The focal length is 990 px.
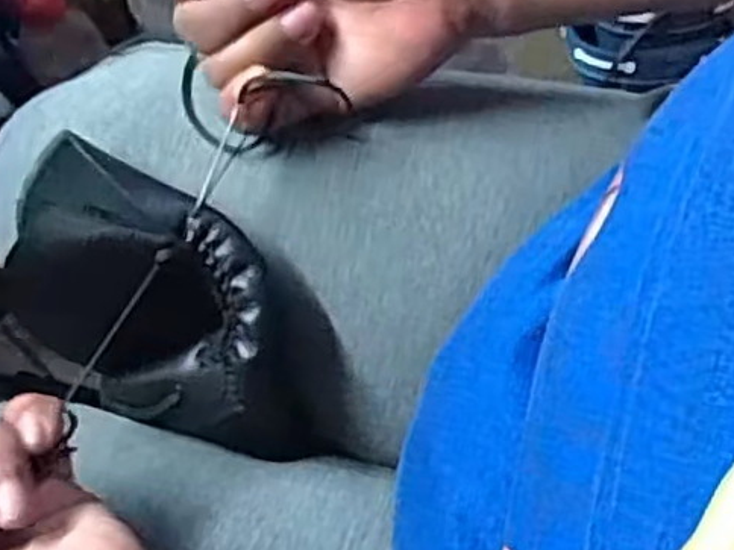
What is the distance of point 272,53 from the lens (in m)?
0.339

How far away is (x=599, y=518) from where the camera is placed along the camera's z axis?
0.673 ft

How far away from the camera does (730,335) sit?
178 mm

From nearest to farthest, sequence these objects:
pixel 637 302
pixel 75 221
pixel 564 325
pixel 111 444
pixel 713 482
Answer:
1. pixel 713 482
2. pixel 637 302
3. pixel 564 325
4. pixel 75 221
5. pixel 111 444

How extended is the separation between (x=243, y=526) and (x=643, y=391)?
187mm

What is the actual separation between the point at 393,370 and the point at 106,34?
1.576 feet

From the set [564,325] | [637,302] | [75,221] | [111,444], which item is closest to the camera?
[637,302]

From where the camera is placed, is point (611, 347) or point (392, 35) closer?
point (611, 347)

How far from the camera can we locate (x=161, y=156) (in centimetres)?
36.6

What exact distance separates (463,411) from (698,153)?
0.120 meters

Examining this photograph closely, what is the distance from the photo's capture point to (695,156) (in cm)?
21.6

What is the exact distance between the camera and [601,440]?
0.215 meters

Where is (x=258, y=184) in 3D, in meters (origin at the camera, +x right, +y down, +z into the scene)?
(-0.040, -0.033, 0.362)

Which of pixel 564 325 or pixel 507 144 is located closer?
pixel 564 325

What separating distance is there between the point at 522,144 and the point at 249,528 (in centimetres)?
16.9

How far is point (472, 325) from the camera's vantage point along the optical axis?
326 mm

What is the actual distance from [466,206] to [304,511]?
12.6cm

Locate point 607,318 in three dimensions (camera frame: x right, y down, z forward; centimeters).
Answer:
(5.6, 1.0, 23.3)

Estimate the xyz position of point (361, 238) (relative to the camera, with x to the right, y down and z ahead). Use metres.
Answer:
(-0.002, -0.013, 0.360)

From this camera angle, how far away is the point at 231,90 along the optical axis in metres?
0.342

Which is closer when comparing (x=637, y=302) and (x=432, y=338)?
(x=637, y=302)

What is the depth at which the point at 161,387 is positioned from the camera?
379mm

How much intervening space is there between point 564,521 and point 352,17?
0.627ft
